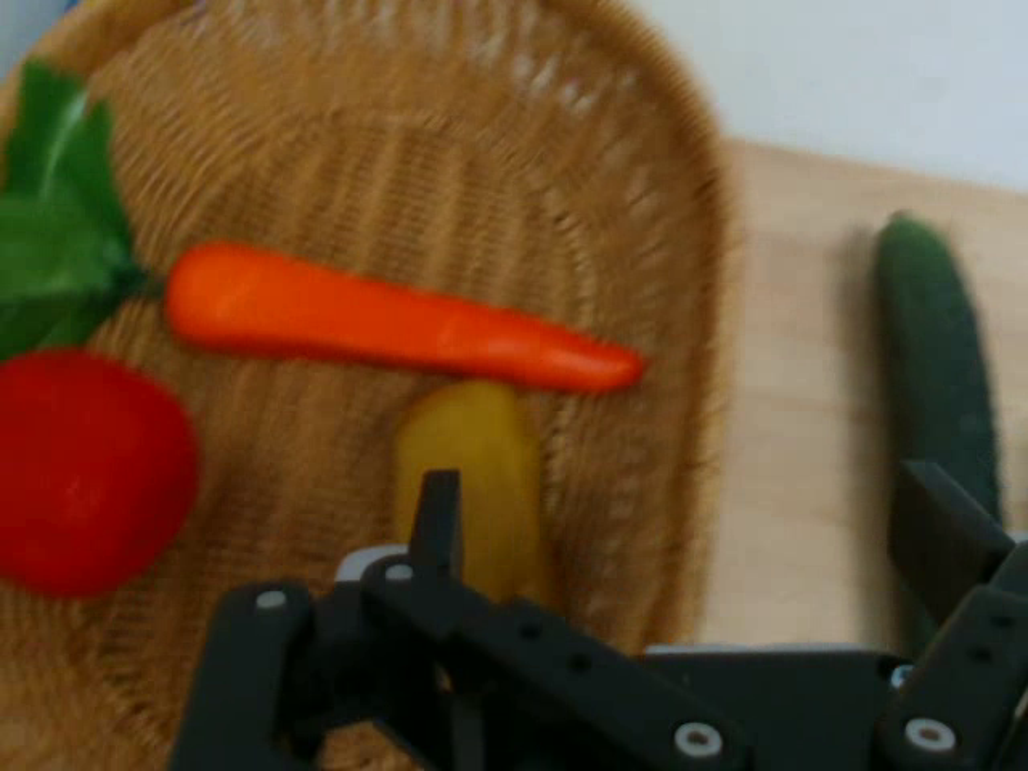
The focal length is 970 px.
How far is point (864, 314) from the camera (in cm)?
39.9
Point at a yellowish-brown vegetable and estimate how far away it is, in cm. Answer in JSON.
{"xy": [484, 482], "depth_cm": 31.0}
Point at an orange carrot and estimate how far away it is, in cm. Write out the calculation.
Pixel: (387, 323)
Edge pixels: (168, 287), (637, 380)
Size in the image = √((637 − 168)² + (380 − 287)²) = 478 px
Physical size ≈ 17.3 cm
Distance from the camera = focal length × physical size / size in the image = 970 × 17.3 / 478 = 35.1 cm
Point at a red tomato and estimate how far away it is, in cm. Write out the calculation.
Pixel: (87, 466)
Edge pixels: (100, 357), (100, 595)
Size in the image = 595 − 357 = 238 px
Physical size ≈ 7.7 cm
Distance from the camera = focal length × physical size / size in the image = 970 × 7.7 / 238 = 31.4 cm
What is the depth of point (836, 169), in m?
0.42
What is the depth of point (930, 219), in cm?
41.7
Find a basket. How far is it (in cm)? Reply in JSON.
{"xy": [484, 143], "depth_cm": 41.5}
